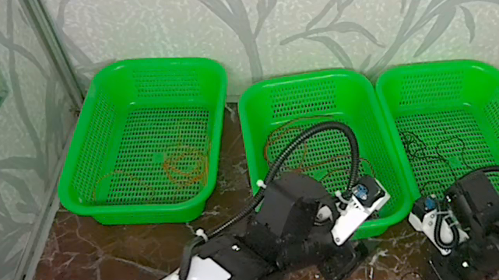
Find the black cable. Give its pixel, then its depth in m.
(426, 147), 1.142 m
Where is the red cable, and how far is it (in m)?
(267, 145), 1.159 m
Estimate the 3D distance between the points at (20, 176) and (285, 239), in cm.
67.5
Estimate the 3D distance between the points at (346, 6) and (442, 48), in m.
0.23
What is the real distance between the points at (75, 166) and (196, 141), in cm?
23.9
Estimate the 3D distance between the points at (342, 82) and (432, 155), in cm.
23.3
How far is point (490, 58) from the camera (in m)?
1.21
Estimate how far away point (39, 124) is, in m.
1.13
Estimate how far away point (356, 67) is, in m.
1.23
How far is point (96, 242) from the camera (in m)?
1.01
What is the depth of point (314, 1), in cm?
109.9
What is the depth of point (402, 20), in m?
1.14
